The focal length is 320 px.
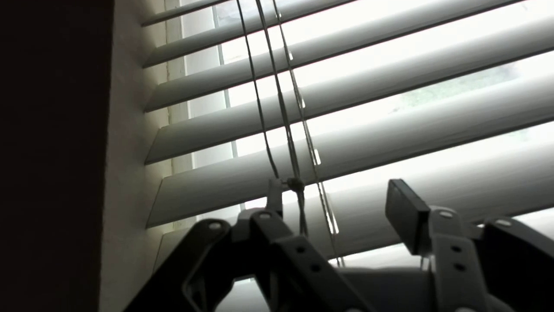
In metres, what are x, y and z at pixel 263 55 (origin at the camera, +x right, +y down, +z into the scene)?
(-0.012, -0.078, 0.243)

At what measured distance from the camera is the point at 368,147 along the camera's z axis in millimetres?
198

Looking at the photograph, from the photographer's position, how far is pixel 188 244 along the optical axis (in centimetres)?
10.5

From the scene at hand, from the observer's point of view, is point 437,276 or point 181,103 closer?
point 437,276

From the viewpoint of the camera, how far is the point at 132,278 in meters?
0.165

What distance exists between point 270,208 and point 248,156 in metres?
0.095

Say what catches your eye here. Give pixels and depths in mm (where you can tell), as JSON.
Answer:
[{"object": "cords", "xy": [282, 104]}, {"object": "blind", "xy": [354, 149], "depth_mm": 200}]

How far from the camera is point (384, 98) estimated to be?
20.8cm

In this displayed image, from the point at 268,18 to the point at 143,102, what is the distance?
0.115 metres

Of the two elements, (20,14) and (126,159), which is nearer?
(126,159)

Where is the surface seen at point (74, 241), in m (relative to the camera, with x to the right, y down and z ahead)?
(-0.103, 0.042, 0.159)

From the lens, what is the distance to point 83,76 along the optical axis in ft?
0.670

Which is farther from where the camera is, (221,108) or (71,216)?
(221,108)

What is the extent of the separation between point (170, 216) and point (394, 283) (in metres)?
0.148

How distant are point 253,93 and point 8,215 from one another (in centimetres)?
16.8

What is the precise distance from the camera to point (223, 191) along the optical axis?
0.205 m

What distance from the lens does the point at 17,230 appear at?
0.170 meters

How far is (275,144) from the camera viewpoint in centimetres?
22.9
